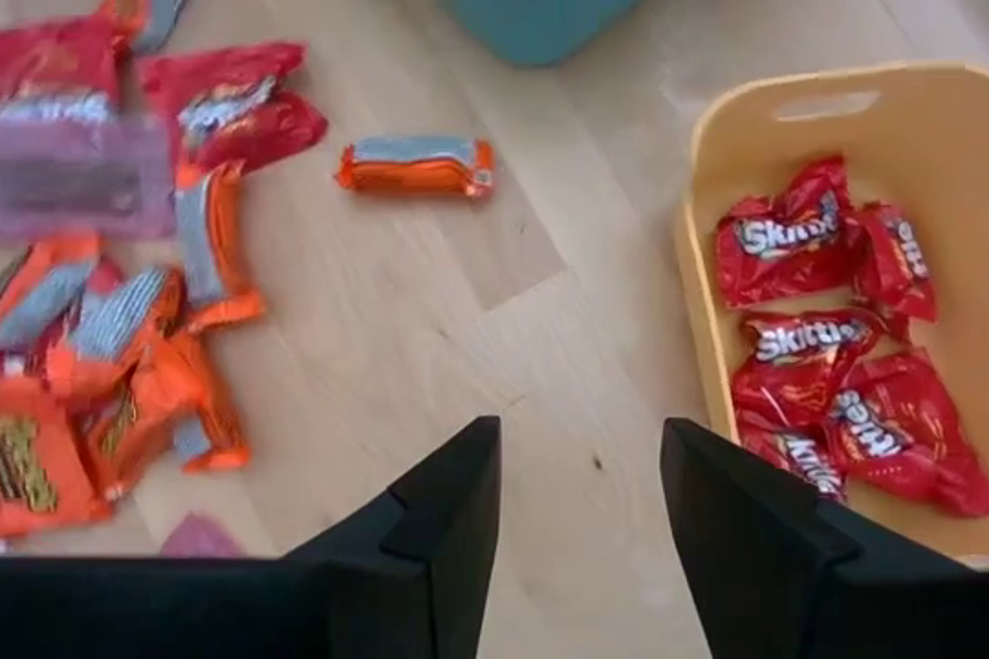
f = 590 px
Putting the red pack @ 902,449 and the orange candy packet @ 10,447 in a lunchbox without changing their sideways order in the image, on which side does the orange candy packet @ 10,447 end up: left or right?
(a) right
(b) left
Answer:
(b)
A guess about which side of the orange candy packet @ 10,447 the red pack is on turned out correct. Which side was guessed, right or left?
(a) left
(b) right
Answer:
(b)
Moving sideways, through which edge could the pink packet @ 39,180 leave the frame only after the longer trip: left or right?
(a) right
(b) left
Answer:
(a)
